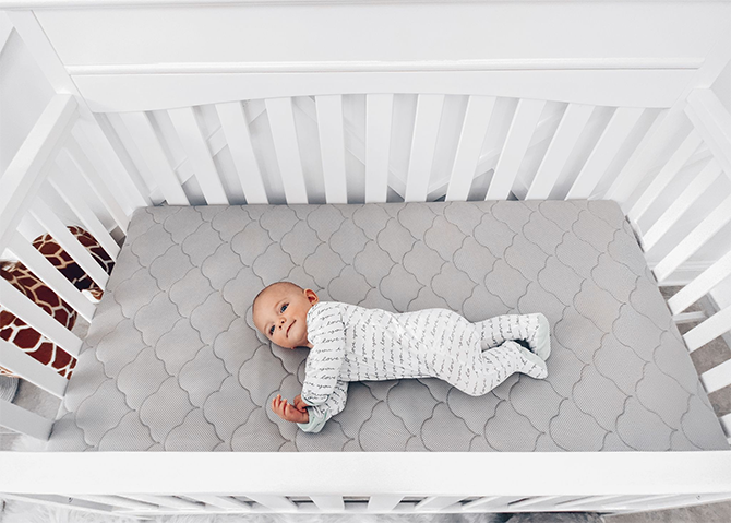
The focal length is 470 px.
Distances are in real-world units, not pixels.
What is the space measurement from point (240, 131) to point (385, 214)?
42 centimetres

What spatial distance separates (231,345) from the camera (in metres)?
1.05

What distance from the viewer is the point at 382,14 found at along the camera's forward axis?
2.97 ft

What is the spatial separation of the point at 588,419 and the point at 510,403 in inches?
6.4

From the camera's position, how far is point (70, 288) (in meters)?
1.05

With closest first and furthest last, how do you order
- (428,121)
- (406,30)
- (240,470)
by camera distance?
(240,470)
(406,30)
(428,121)

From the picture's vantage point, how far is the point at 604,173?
1.31 meters

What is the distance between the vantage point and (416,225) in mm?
1247

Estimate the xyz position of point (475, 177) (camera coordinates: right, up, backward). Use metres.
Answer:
(0.31, 0.24, -1.32)

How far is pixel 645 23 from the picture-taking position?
937mm

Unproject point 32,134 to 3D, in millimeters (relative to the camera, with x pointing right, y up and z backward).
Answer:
(-664, 252, -941)

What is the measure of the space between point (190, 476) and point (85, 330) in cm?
109

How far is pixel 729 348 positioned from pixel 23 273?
2.14 metres

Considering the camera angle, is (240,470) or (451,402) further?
(451,402)

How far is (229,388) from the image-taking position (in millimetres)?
1003

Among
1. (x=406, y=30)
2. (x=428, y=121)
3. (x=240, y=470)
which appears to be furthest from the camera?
(x=428, y=121)

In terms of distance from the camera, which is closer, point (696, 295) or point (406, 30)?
point (406, 30)

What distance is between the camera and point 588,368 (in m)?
1.04

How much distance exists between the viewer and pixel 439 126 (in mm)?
1137

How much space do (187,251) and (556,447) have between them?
0.96 meters

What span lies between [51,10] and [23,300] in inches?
21.6

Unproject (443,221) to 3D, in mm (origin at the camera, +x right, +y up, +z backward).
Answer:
(207, 107, -1254)
